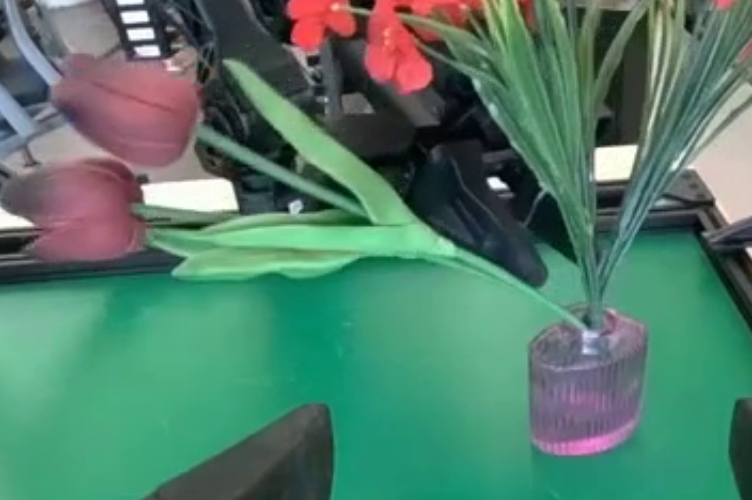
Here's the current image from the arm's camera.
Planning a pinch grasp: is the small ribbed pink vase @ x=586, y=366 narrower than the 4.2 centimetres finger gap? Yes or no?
No
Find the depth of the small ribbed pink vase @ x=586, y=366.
37.1 centimetres from the camera.
